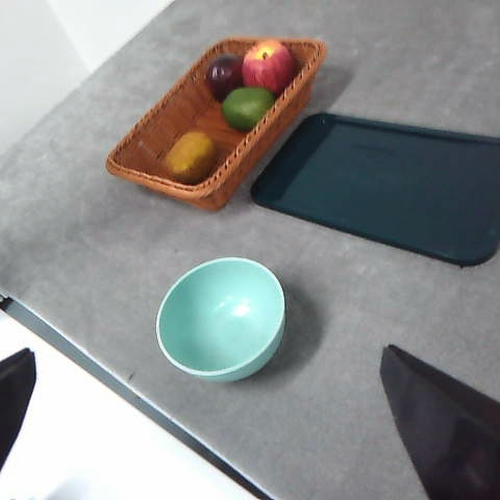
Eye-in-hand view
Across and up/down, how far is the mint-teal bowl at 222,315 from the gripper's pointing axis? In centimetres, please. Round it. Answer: Right: 1 centimetre, down: 16 centimetres.
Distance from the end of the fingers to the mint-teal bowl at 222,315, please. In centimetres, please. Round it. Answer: About 35 centimetres.
